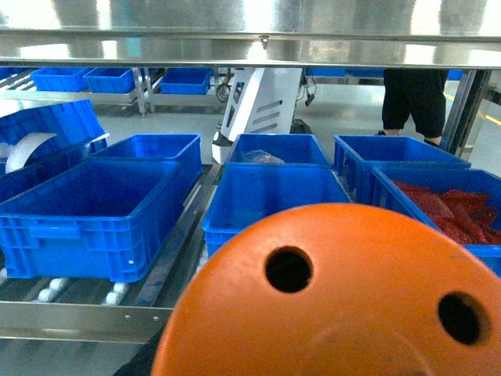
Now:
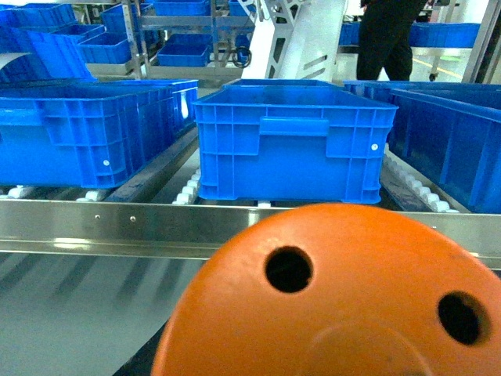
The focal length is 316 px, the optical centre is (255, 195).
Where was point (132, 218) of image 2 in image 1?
[155, 318]
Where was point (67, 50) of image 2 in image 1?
[84, 113]
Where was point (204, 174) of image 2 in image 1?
hidden
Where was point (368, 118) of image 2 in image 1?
hidden
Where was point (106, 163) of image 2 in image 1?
[130, 262]
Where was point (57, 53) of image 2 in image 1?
[75, 118]
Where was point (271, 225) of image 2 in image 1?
on the gripper
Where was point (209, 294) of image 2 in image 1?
on the gripper
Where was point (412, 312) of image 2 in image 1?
on the gripper
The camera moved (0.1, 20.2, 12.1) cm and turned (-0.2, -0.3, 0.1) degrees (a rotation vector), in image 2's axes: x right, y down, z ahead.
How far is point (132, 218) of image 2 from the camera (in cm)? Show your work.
Same point in image 1: (155, 318)
Lens distortion: small
Corrected for the turn = (155, 318) rotated by (0.2, 0.3, -0.1) degrees = (157, 317)
Parallax in y = 317 − 218 = 99 px
Pixels from centre = 317 − 195 = 122 px
Depth = (focal length × move down − pixels from centre × move ahead) / parallax = (316 × 20.2 − 122 × 12.1) / 99 = (6383.2 − 1476.2) / 99 = 4907 / 99 = 49.6 cm
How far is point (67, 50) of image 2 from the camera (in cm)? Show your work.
Same point in image 1: (84, 113)
Lens distortion: small
Corrected for the turn = (84, 113) rotated by (0.2, 0.3, -0.1) degrees = (86, 112)
Parallax in y = 112 − 50 = 62 px
Pixels from centre = 112 − 195 = -83 px
Depth = (focal length × move down − pixels from centre × move ahead) / parallax = (316 × 20.2 − (-83) × 12.1) / 62 = (6383.2 − (-1004.3)) / 62 = 7387.5 / 62 = 119.2 cm
